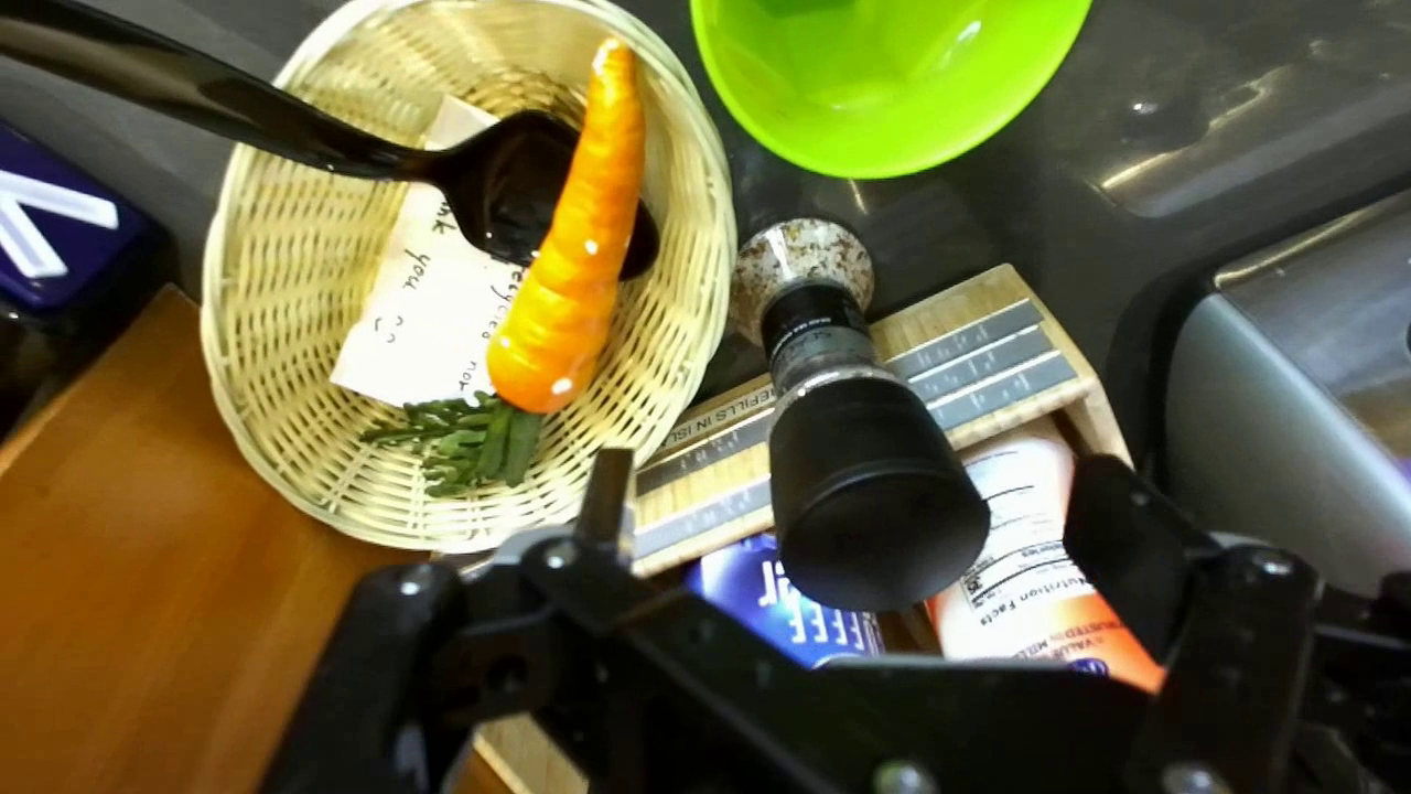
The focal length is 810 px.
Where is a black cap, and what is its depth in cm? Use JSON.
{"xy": [870, 496], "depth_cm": 21.2}
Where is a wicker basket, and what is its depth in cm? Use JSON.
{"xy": [275, 408], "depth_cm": 31.3}
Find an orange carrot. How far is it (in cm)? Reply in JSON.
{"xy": [569, 277], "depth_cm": 26.5}
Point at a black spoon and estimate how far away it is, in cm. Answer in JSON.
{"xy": [319, 132], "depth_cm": 23.3}
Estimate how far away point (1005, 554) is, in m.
0.26
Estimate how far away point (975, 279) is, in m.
0.33
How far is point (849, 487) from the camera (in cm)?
21.1
